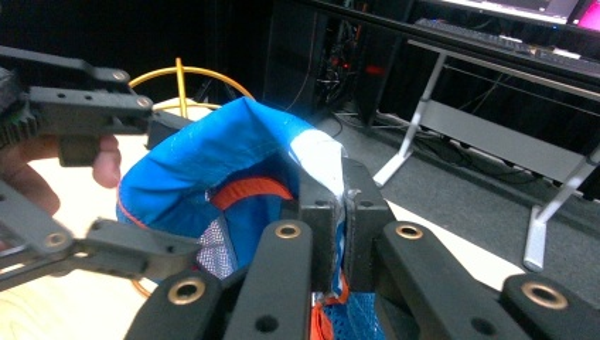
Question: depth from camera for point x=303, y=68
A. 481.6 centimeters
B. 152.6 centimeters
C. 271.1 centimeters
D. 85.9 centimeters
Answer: B

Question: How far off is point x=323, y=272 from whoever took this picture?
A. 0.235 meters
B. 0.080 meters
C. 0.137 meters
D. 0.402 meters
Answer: B

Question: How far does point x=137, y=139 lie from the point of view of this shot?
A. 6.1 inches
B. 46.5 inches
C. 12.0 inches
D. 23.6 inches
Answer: D

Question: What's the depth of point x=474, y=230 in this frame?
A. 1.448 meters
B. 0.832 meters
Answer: A

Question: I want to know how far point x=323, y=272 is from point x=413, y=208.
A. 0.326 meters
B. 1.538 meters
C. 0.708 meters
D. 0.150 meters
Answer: B

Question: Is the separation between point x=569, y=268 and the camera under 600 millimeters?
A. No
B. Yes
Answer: A

